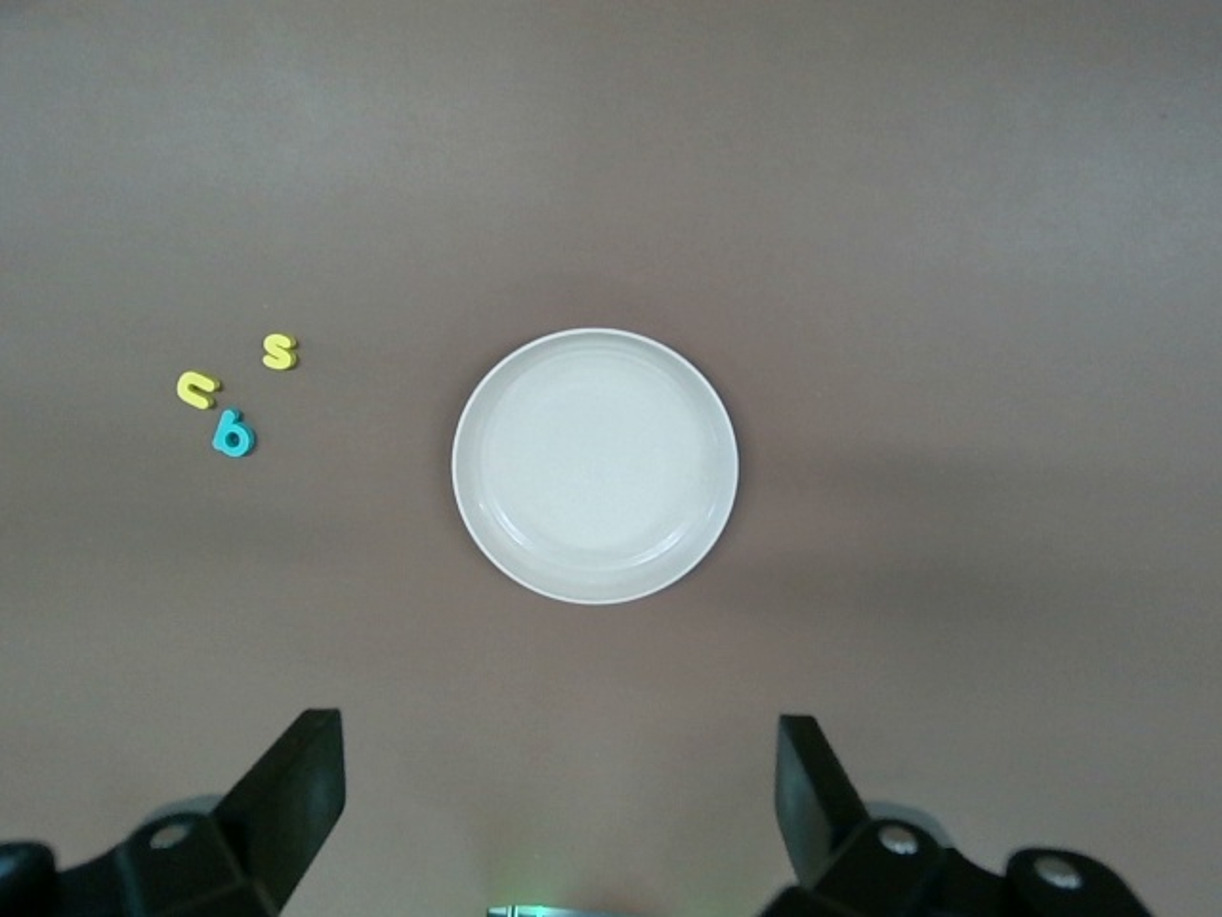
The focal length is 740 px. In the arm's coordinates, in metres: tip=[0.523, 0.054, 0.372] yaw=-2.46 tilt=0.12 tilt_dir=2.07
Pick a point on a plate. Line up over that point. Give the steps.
Plate: at (596, 453)
Where the gripper would land: (605, 425)
Error right in the picture ≈ -0.008 m
Error up in the picture ≈ -0.021 m
Picture right, in the arm's axes = (cos(yaw), sin(yaw)) = (cos(-2.46), sin(-2.46)) = (-0.777, -0.630)
Picture up, in the arm's axes = (-sin(yaw), cos(yaw)) = (0.630, -0.777)
Move = error right * picture right + error up * picture up = -0.008 * (-0.777, -0.630) + (-0.021) * (0.630, -0.777) = (-0.007, 0.021) m
Goal = tip + move = (0.523, 0.054) + (-0.007, 0.021) = (0.516, 0.075) m
Length of the move = sqrt((-0.007)^2 + 0.021^2) = 0.022 m
Lined up before the move (within 0.02 m)? 0.022 >= 0.02, so no
